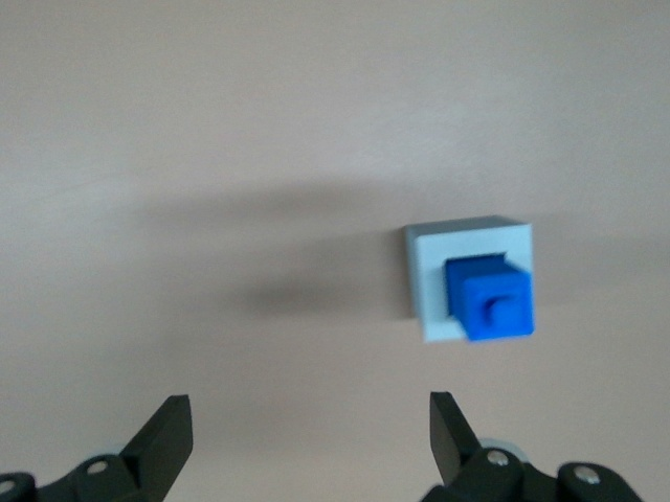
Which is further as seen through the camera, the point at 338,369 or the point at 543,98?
the point at 338,369

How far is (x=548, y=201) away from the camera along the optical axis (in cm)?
39.3

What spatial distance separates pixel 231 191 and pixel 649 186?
1.340 ft

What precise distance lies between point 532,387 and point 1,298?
0.58 metres

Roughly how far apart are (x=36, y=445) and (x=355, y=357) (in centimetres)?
38.8

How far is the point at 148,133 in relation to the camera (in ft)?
1.31

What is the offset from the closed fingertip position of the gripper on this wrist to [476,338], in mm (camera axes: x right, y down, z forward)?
(105, 7, 124)

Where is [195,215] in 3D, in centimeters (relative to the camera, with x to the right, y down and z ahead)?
(-14.7, -3.7, 41.1)

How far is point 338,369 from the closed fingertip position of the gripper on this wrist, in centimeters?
28.8

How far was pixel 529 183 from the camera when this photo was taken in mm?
391

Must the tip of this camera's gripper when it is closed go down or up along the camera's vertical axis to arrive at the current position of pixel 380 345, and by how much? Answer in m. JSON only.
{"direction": "down", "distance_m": 0.046}

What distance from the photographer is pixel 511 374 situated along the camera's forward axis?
0.42 metres

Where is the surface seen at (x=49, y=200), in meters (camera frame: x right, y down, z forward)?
(-0.301, -0.053, 0.415)

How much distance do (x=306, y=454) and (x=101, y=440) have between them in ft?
0.78

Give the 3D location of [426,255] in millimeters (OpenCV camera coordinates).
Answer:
(71, 3, 330)

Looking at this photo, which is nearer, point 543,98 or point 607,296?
point 543,98

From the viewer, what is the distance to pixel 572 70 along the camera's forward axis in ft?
1.22

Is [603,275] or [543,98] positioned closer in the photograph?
[543,98]

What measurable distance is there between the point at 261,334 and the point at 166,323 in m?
0.10

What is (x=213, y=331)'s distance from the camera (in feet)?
1.42

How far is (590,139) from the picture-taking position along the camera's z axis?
38.1cm

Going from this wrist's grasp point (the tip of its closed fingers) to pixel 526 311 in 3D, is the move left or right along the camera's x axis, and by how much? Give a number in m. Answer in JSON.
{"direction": "right", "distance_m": 0.135}

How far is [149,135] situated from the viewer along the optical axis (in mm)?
399

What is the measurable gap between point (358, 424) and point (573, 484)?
0.39 meters

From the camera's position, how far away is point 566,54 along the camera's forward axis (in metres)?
0.37
